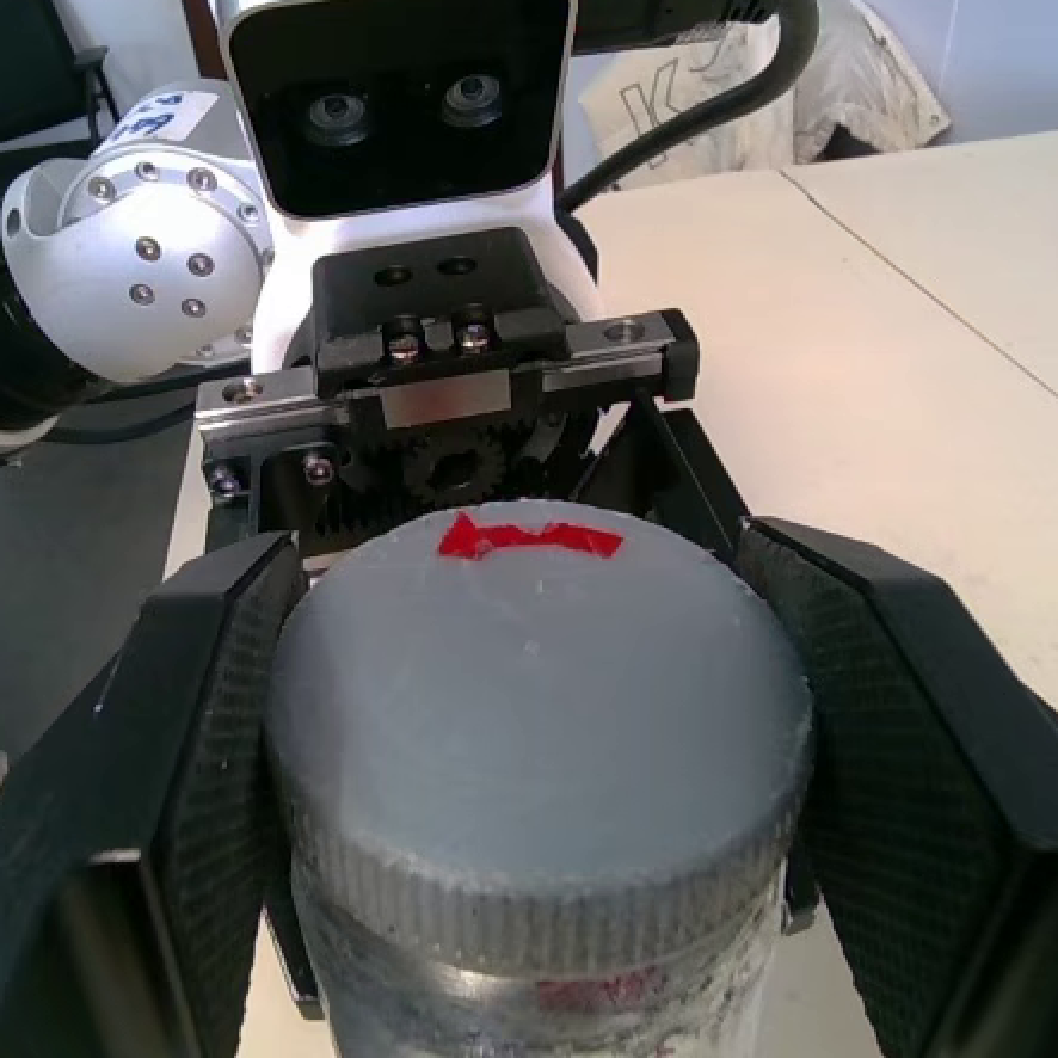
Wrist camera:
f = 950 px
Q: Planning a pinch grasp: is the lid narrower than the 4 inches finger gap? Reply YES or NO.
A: YES
